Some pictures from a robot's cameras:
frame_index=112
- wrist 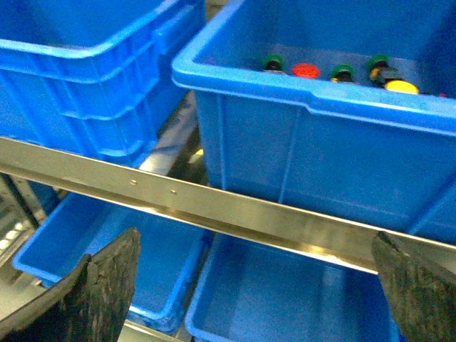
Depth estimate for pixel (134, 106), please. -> In camera coordinates, pixel (134, 106) has a depth of 13.2 inches.
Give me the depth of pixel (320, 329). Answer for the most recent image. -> The range from the camera to pixel (320, 329) is 27.8 inches.
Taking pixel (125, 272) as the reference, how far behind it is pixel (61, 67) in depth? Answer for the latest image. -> Along the viewing axis, pixel (61, 67) lies beyond pixel (125, 272) by 7.4 inches.
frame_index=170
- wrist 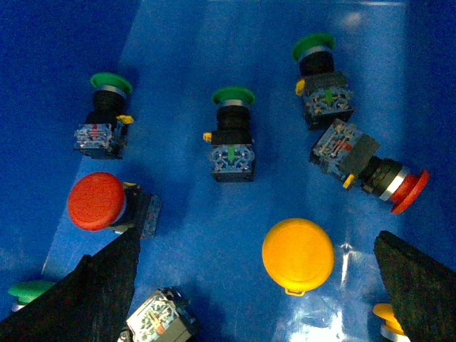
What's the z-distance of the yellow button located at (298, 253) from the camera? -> The yellow button located at (298, 253) is at a depth of 5.6 inches.
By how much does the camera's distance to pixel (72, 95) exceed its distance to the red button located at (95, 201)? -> Pixel (72, 95) sits deeper in the scene than the red button located at (95, 201), by 2.4 inches.
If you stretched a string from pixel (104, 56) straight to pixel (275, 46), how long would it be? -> Pixel (104, 56) and pixel (275, 46) are 6.5 inches apart.
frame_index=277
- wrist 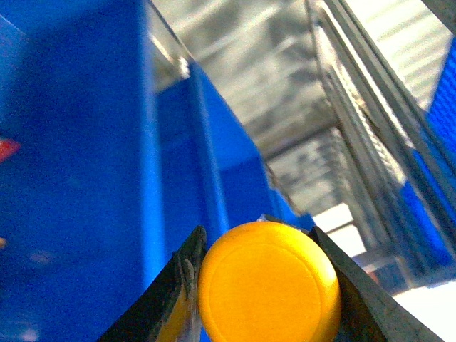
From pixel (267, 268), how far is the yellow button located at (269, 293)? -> The 3D distance between pixel (267, 268) and the yellow button located at (269, 293) comes to 0.2 inches.
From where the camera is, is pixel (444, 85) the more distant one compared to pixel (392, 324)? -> Yes.
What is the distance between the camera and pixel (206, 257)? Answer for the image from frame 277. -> The photo places pixel (206, 257) at a depth of 3.1 inches.
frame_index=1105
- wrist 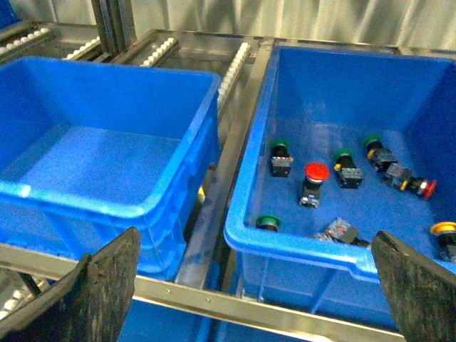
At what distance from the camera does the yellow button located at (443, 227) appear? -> The distance from the camera to the yellow button located at (443, 227) is 16.6 inches.
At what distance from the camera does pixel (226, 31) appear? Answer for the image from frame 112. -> The range from the camera to pixel (226, 31) is 12.5 inches.
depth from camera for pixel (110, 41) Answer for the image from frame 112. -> Seen from the camera, pixel (110, 41) lies at a depth of 11.1 inches.
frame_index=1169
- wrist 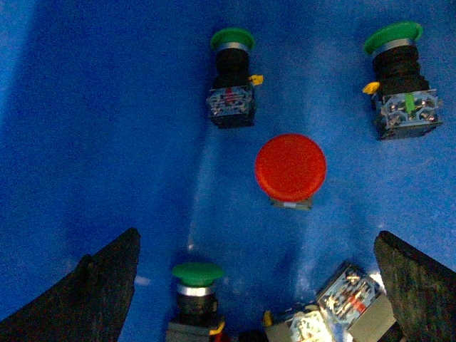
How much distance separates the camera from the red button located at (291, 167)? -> The distance from the camera to the red button located at (291, 167) comes out to 6.0 inches.
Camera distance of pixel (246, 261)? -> From where the picture was taken, pixel (246, 261) is about 8.3 inches away.
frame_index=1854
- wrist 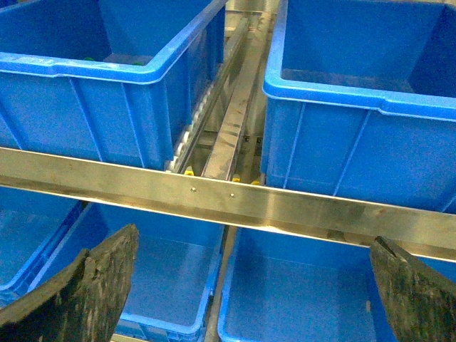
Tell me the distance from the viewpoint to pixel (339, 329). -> From where the picture was taken, pixel (339, 329) is about 29.8 inches away.
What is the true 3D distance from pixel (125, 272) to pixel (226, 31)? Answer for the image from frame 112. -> A string stretched from pixel (125, 272) to pixel (226, 31) would measure 11.9 inches.
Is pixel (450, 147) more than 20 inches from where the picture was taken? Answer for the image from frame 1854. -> No.
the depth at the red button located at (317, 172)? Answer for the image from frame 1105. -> The distance from the camera to the red button located at (317, 172) is 19.0 inches.
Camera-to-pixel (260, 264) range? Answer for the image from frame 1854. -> Measured from the camera, pixel (260, 264) is 34.8 inches away.
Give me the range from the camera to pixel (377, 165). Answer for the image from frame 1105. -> Pixel (377, 165) is at a depth of 21.8 inches.
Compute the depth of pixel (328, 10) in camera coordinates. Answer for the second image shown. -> Along the camera's viewing axis, pixel (328, 10) is 10.9 inches out.
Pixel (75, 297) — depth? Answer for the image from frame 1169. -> Pixel (75, 297) is at a depth of 2.7 inches.
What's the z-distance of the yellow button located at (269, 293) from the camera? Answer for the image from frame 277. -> The yellow button located at (269, 293) has a depth from the camera of 2.7 inches.
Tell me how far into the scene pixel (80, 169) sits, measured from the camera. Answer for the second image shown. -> The range from the camera to pixel (80, 169) is 10.0 inches.
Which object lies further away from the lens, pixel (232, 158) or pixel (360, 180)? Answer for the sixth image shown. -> Of pixel (232, 158) and pixel (360, 180), the one farther from the camera is pixel (232, 158).
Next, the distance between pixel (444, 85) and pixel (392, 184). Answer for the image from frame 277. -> Measured in 3D, the distance from pixel (444, 85) to pixel (392, 184) is 23.2 inches.
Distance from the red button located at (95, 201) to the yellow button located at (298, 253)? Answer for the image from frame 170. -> The actual distance between the yellow button located at (298, 253) and the red button located at (95, 201) is close to 4.8 inches.
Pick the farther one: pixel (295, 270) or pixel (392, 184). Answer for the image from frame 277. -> Of pixel (295, 270) and pixel (392, 184), the more remote from the camera is pixel (392, 184).
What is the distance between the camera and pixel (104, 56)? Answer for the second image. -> The photo places pixel (104, 56) at a depth of 10.6 inches.
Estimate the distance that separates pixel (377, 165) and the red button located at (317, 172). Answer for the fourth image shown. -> The 3D distance between pixel (377, 165) and the red button located at (317, 172) comes to 6.2 inches.
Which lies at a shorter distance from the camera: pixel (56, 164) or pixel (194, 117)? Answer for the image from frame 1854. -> Comparing how far pixel (56, 164) and pixel (194, 117) are from the camera, the nearer is pixel (56, 164).
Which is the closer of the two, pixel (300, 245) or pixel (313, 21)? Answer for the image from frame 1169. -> Checking pixel (300, 245) against pixel (313, 21), the one with less depth is pixel (300, 245).
